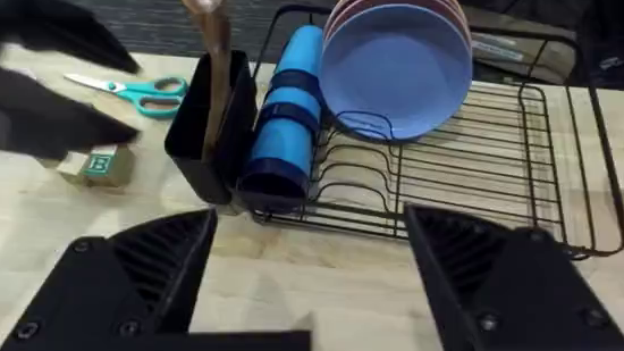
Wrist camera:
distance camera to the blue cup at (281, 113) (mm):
477
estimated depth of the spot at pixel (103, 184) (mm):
525
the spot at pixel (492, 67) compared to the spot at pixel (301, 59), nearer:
spot at pixel (301, 59)
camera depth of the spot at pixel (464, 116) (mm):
589
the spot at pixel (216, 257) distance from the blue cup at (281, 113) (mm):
183
